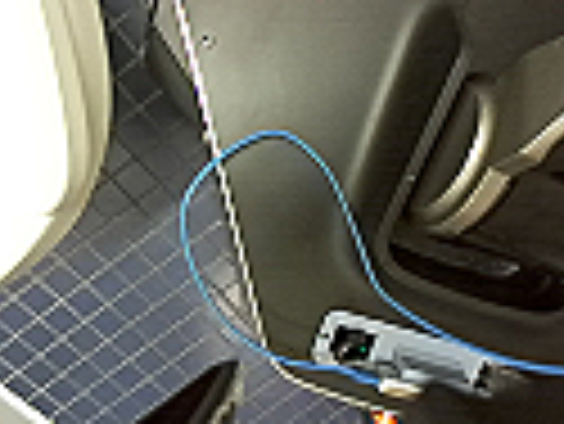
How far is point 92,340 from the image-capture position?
2.284 feet

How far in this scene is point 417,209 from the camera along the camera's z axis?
0.305m

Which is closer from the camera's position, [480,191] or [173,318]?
[480,191]

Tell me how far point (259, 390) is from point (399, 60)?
25.37 inches

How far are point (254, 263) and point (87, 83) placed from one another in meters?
0.190

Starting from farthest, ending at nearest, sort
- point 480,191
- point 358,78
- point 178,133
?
point 178,133 > point 358,78 > point 480,191

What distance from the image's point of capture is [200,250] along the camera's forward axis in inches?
26.71

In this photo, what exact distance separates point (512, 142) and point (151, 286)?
23.42 inches

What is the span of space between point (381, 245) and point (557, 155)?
0.140 m

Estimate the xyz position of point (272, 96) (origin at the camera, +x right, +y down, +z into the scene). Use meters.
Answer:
(-0.007, -0.090, 0.319)

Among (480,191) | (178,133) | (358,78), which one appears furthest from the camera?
(178,133)

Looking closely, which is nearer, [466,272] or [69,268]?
[466,272]

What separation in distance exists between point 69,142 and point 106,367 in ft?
2.085

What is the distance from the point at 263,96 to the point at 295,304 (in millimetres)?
178

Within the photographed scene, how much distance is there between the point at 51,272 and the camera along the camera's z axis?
2.171ft

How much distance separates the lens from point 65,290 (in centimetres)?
67.0

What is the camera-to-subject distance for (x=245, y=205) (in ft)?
1.088

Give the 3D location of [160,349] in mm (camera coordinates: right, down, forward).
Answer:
(-216, 244, 714)

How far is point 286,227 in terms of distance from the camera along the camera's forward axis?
339mm

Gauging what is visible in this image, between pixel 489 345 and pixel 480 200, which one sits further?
pixel 489 345

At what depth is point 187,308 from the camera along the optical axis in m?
0.700

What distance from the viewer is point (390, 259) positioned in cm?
32.8

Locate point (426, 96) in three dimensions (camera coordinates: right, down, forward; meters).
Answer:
(0.114, -0.091, 0.317)
